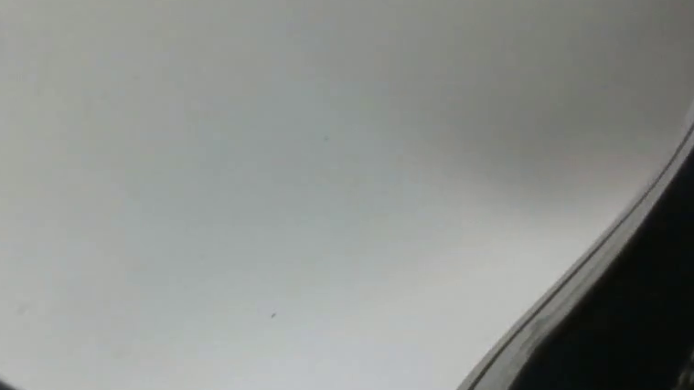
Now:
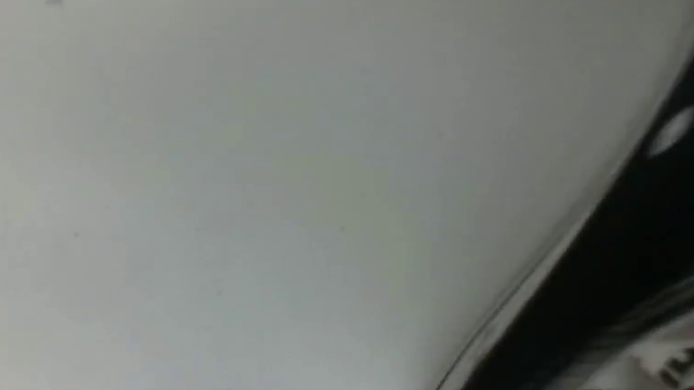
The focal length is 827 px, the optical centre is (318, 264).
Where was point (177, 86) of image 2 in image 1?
[213, 1]
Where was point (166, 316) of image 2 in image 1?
[159, 192]
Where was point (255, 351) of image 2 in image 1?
[227, 236]
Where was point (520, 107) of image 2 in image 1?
[482, 81]
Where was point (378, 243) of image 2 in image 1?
[347, 167]
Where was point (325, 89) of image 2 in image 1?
[332, 32]
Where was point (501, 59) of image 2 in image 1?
[475, 40]
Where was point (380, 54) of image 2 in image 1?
[383, 14]
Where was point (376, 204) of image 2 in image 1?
[352, 134]
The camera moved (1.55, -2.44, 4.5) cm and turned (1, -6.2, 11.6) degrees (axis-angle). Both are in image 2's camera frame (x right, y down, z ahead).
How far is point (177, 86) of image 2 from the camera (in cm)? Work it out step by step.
Match in image 1: (213, 1)
Lens distortion: small
With the camera's turn undone = (213, 1) rotated by (-1, 6.2, -11.6) degrees = (254, 37)
Shift in x = 254 - 177 = 77 px
Pixels from centre = 254 - 318 = -64 px
Depth = (focal length · move right - pixels from centre · move ahead) / shift = (827 · 1.55 - (-64) · 4.5) / 77 = (1281.85 - (-288)) / 77 = 1569.85 / 77 = 20.4 cm
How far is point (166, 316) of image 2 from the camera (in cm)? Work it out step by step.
Match in image 1: (159, 192)
Lens distortion: small
With the camera's turn undone = (159, 192) rotated by (-1, 6.2, -11.6) degrees = (240, 231)
Shift in y = 231 - 316 = -85 px
Pixels from centre = 231 - 264 = -33 px
Depth = (focal length · move down - pixels from centre · move ahead) / shift = (827 · (-2.44) - (-33) · 4.5) / (-85) = (-2017.88 - (-148.5)) / (-85) = -1869.38 / (-85) = 22.0 cm
